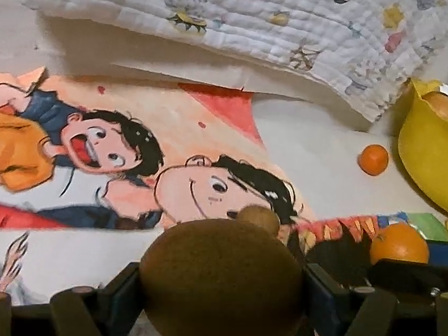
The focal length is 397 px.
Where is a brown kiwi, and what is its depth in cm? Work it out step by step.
Position in the image: (219, 286)
Opposite edges: (143, 288), (303, 288)
Span in the image = 303 - 143 = 160 px
Real span ≈ 5.8 cm
Distance from the camera = focal length * real span / span in the image = 397 * 5.8 / 160 = 14.4 cm
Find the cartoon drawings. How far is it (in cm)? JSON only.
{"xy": [16, 147], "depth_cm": 24.8}
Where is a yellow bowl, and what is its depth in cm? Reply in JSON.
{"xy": [440, 169], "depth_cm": 39.8}
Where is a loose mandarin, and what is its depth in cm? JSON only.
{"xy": [374, 159], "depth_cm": 41.5}
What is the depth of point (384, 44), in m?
0.375
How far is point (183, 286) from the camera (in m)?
0.132
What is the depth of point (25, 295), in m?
0.176
